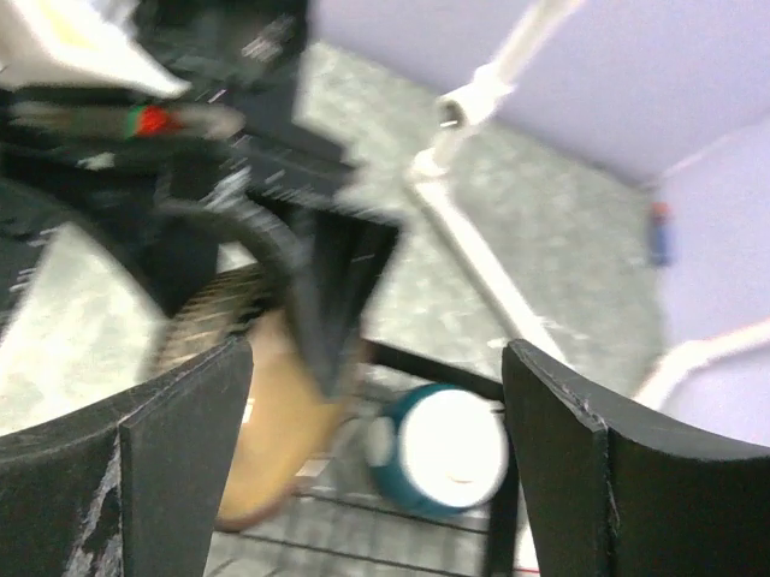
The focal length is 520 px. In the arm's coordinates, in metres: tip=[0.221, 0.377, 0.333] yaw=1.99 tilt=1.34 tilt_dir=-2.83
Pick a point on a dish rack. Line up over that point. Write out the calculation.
Dish rack: pixel (339, 534)
Where the gripper would land: (318, 395)
Gap right in the image ≈ 0.101 m
Gap up in the image ≈ -0.048 m
Image right, in the arm's axes = (cos(yaw), sin(yaw)) = (cos(1.99), sin(1.99)) = (-0.407, 0.913)
Image up, in the arm's axes = (-sin(yaw), cos(yaw)) = (-0.913, -0.407)
Move = gap right × image right + gap up × image up = 0.101 × (-0.407, 0.913) + (-0.048) × (-0.913, -0.407) = (0.003, 0.112) m
Target = tip + move = (0.221, 0.377) + (0.003, 0.112) = (0.224, 0.489) m
Distance to move = √(0.003² + 0.112²) = 0.112 m
Lined up before the move (within 0.02 m)? 0.112 ≥ 0.02, so no
